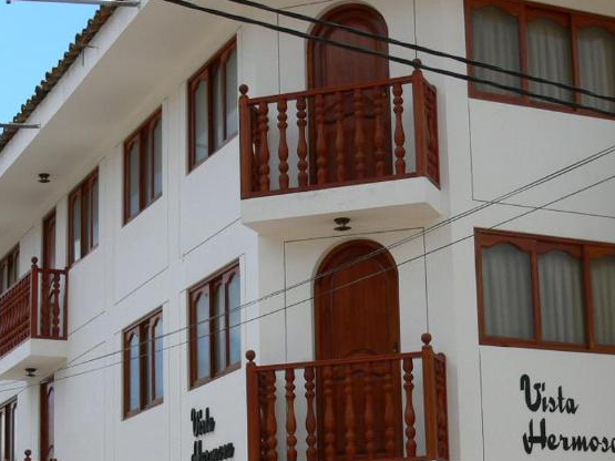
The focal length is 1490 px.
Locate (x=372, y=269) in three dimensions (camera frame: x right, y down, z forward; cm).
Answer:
(69, 42, 1583)

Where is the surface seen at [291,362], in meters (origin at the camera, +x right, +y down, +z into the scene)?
(-0.16, 1.39, 15.57)

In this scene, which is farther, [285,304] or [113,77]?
[113,77]

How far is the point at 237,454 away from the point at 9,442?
417 inches

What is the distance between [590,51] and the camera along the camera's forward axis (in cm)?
1684

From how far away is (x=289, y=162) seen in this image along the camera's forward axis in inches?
623

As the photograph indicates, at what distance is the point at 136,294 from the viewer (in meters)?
20.1

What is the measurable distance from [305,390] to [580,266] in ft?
10.8

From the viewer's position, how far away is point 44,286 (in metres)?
22.9

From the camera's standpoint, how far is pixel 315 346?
51.8 ft

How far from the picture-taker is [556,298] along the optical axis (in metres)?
15.8

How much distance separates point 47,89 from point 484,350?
8207 millimetres

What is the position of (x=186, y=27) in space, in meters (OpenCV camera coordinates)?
(-1.43, -2.40, 17.71)

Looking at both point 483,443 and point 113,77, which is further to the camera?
point 113,77

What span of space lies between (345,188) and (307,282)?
1.36 m

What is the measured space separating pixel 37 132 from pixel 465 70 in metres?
7.70

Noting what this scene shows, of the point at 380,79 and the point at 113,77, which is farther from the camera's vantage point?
the point at 113,77

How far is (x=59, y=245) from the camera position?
78.1 feet

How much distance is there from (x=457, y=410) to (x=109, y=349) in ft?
24.7

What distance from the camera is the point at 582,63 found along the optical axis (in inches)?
658

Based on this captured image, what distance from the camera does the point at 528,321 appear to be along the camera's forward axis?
615 inches
